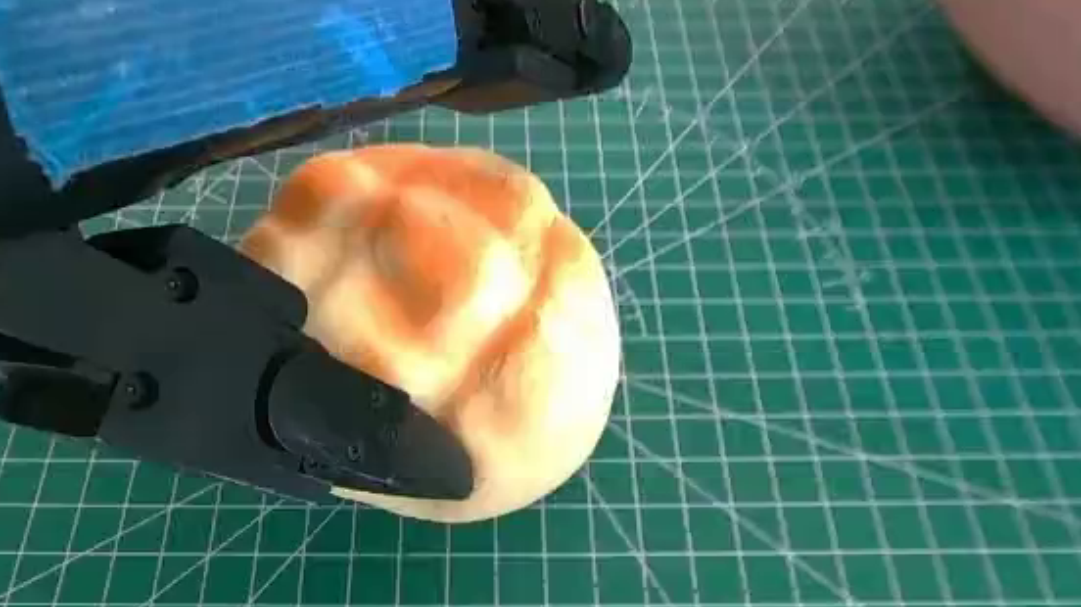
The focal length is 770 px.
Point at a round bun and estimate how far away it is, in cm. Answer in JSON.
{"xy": [449, 322], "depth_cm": 12.5}
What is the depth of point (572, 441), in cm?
12.7
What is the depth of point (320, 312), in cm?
12.8
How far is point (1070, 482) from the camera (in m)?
0.153
